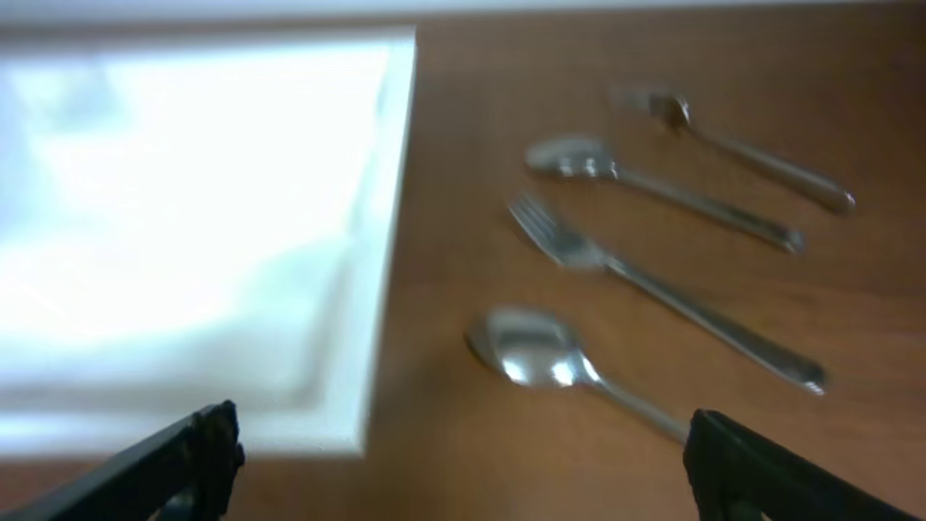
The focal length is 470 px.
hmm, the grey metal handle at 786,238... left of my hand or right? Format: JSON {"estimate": "right"}
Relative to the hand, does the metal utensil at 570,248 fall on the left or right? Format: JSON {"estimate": "right"}
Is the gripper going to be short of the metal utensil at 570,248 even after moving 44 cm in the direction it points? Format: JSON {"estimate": false}
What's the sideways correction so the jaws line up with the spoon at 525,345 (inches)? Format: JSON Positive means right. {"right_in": 1.4}
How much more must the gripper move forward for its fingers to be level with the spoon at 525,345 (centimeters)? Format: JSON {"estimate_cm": 14.0}
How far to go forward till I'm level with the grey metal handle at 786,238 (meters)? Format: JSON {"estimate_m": 0.204}
